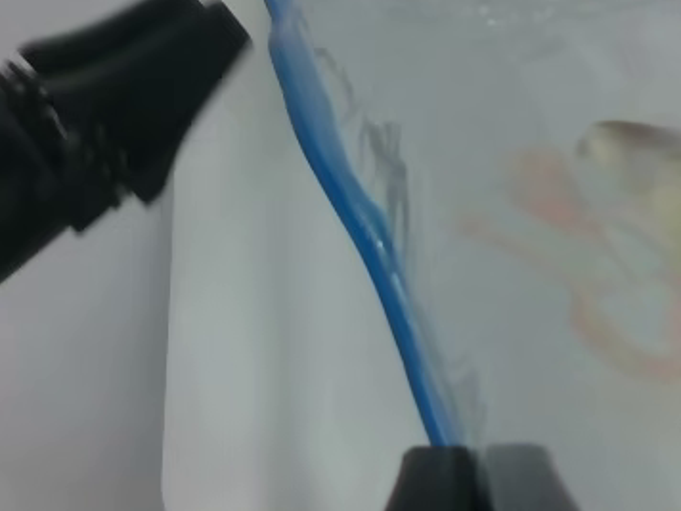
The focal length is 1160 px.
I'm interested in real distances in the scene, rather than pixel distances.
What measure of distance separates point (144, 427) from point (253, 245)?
28.4 centimetres

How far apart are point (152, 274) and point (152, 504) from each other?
0.209 metres

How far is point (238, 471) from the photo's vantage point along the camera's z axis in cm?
82.3

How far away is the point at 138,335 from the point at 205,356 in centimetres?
11.6

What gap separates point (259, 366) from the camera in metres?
0.786

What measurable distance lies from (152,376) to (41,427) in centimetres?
9.4

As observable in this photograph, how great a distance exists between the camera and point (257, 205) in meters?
0.780

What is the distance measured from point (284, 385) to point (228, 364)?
97mm

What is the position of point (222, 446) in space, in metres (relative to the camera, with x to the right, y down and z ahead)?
(-0.084, 0.138, 0.853)

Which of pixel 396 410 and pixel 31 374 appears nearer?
pixel 396 410

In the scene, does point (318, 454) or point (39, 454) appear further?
point (39, 454)

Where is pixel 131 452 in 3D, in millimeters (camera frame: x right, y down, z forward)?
(-175, 166, 1009)

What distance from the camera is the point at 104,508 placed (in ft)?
3.335

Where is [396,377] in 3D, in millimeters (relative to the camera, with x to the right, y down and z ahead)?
(30, 65, 616)

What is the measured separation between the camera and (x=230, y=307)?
83.0cm

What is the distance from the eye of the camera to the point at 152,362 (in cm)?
98.9

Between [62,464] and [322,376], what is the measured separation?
37.4 cm

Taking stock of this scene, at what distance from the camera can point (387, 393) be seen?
62.6cm

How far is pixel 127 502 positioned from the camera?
102.3cm

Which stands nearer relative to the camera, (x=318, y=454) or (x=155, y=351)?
(x=318, y=454)

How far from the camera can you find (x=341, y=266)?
0.669 meters
